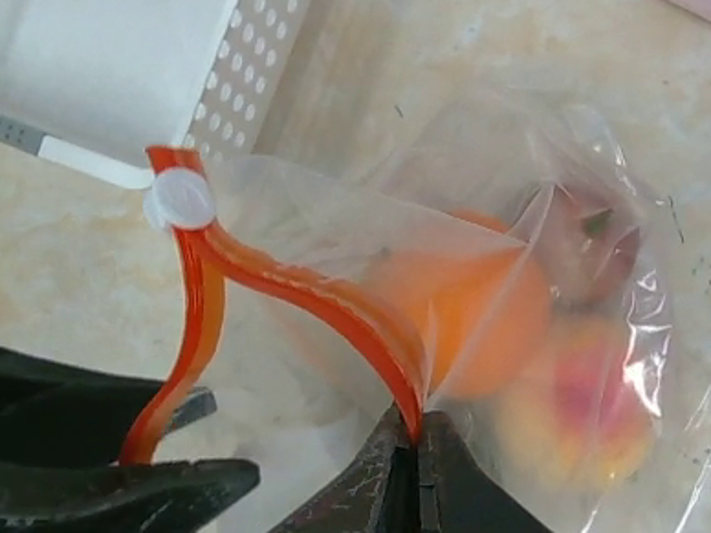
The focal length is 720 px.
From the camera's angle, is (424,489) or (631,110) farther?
(631,110)

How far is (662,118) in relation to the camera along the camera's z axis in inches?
13.80

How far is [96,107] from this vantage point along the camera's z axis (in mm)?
431

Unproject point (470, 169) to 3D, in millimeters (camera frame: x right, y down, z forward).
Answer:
(60, -50, 371)

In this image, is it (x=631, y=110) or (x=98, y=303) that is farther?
(x=98, y=303)

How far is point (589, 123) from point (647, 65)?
0.04m

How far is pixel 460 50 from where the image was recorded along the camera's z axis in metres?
0.38

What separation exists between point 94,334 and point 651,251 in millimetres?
306

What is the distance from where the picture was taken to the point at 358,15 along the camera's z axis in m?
0.40

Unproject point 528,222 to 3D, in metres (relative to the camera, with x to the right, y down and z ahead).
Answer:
(0.085, -0.021, 0.349)

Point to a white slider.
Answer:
(184, 206)

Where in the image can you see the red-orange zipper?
(308, 304)

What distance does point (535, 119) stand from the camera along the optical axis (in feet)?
1.20

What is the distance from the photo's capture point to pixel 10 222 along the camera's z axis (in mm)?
442

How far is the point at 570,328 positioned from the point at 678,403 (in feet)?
0.22

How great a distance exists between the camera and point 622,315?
337mm

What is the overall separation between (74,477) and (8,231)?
27.7 cm

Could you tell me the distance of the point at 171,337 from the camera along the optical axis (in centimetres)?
40.7

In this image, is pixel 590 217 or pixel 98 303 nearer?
pixel 590 217
